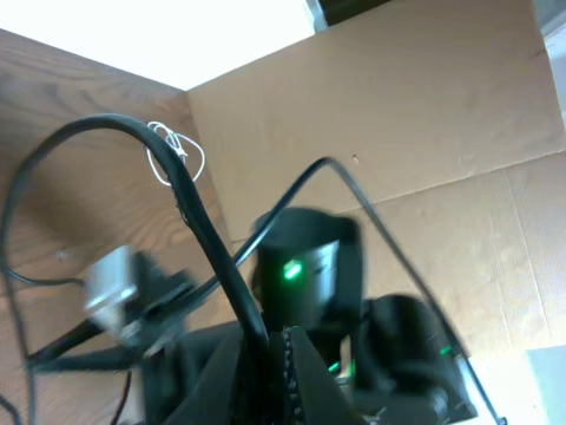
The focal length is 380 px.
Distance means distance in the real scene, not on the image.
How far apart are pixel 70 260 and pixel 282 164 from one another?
1.802 ft

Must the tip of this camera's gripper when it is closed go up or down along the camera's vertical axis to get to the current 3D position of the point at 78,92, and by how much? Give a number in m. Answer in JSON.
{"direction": "up", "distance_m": 0.225}

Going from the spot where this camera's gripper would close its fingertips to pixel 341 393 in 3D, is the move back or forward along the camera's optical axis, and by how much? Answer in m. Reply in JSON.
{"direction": "back", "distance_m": 0.031}

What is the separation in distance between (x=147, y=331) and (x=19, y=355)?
1.010ft

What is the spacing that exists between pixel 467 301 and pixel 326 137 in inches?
19.36

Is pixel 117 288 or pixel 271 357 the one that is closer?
pixel 271 357

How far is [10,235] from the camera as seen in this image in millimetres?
422

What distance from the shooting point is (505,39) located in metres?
0.787

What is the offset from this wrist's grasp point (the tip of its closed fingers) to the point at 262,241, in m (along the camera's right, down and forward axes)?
(-0.008, -0.017, 0.134)

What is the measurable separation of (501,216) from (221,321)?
2.127 ft

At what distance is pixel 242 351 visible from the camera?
3.22 inches

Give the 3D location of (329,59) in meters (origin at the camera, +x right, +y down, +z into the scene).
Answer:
(0.104, -0.345, 0.868)

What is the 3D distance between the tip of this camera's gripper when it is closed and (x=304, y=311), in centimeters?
12.7

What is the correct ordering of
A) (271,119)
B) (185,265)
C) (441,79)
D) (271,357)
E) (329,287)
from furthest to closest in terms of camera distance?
(271,119)
(441,79)
(185,265)
(329,287)
(271,357)

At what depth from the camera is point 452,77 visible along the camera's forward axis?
0.818 m

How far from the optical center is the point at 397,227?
0.892 meters

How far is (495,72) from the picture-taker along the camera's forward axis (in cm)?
80.0

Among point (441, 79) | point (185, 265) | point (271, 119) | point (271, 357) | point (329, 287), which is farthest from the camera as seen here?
point (271, 119)

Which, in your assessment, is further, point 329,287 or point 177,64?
point 177,64

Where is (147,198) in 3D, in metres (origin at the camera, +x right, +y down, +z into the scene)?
(-0.251, -0.025, 0.701)

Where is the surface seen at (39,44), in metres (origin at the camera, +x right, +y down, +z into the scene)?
(-0.355, -0.245, 0.539)

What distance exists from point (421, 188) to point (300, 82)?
1.203 ft

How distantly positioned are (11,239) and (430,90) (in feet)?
2.636

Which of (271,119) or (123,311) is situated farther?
(271,119)

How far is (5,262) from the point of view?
407 mm

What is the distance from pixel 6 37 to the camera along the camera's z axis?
487mm

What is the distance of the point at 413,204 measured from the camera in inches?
34.47
